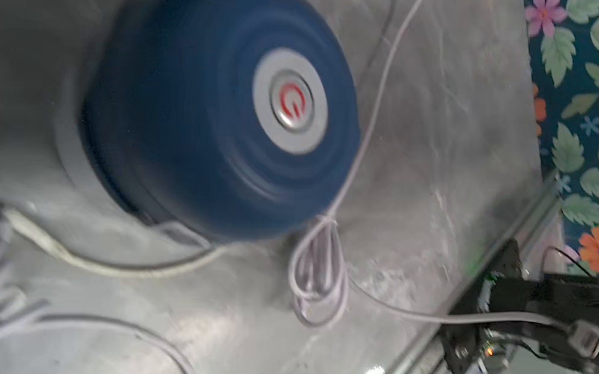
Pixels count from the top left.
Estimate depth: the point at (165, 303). around 0.222 m
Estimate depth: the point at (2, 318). around 0.182 m
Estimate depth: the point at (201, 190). around 0.123 m
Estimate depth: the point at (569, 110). around 0.597 m
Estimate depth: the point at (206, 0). around 0.120 m
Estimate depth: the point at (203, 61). around 0.117 m
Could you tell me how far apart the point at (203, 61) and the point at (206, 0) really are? around 0.016 m
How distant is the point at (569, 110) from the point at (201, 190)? around 0.668 m
